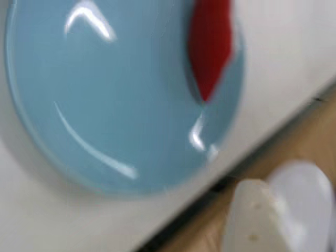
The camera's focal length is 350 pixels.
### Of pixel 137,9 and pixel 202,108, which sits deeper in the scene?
Pixel 202,108

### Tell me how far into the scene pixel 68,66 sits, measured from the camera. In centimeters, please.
22.8 cm

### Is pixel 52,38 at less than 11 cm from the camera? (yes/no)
No

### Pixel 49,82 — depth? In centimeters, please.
22.1 cm

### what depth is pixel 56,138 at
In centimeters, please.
22.4 cm

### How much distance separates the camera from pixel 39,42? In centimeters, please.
21.4 cm

